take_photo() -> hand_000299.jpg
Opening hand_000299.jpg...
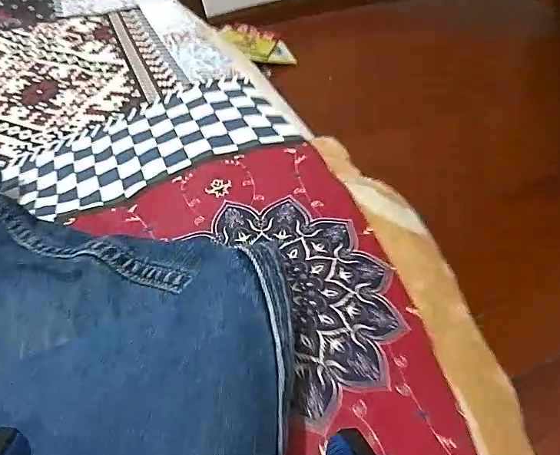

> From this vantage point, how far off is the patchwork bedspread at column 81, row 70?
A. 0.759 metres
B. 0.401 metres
B. 0.401 metres
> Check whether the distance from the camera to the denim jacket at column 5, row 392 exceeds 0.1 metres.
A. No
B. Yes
B. Yes
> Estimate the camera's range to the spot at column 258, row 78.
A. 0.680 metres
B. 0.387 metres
B. 0.387 metres
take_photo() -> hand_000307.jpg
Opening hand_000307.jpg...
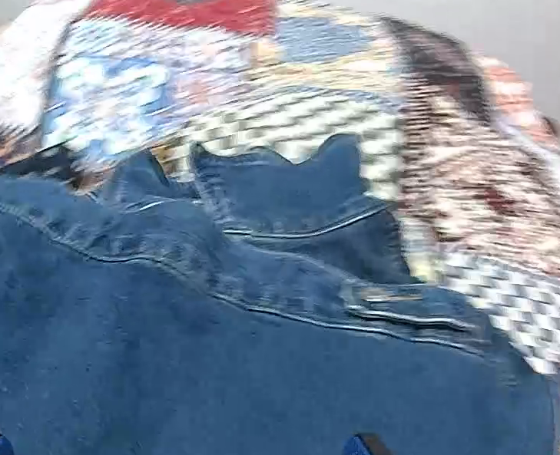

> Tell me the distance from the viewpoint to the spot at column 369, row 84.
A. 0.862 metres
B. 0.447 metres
B. 0.447 metres
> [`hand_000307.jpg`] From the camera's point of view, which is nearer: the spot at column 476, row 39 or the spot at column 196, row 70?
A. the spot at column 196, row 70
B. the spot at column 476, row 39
A. the spot at column 196, row 70
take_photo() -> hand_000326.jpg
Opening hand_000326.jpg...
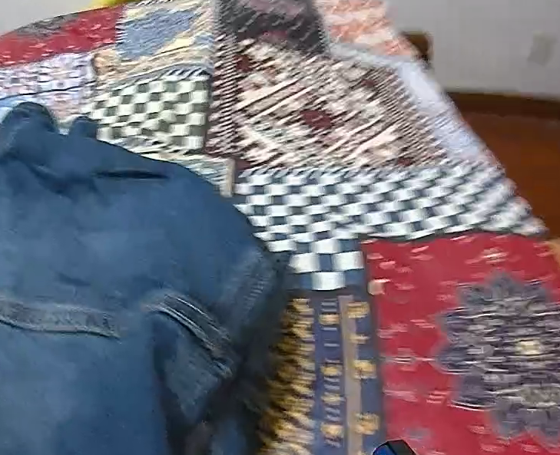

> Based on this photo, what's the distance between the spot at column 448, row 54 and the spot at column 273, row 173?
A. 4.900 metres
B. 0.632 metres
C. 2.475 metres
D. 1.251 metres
D. 1.251 metres
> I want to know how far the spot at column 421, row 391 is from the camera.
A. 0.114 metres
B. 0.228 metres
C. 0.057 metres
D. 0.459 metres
B. 0.228 metres
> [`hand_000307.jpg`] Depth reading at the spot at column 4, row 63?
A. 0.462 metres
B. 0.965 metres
A. 0.462 metres
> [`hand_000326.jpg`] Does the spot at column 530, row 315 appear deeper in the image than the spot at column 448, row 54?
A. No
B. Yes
A. No
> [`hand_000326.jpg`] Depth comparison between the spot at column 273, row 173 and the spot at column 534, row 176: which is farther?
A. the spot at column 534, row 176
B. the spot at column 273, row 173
A. the spot at column 534, row 176
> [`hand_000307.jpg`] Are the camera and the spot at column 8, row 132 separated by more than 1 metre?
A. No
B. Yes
A. No
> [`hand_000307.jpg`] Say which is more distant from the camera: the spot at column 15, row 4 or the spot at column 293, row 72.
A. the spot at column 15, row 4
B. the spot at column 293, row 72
A. the spot at column 15, row 4
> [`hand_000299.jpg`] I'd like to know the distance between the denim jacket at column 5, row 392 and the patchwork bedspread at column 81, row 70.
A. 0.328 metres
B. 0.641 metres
A. 0.328 metres
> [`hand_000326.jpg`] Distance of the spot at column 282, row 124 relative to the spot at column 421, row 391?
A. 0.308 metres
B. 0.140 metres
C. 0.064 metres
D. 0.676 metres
A. 0.308 metres
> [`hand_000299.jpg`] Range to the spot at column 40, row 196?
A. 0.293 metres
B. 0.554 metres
A. 0.293 metres
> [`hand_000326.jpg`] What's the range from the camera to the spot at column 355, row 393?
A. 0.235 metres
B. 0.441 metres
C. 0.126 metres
A. 0.235 metres
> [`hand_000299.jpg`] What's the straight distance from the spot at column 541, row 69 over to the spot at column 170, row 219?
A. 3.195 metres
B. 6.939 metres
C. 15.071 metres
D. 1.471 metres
D. 1.471 metres
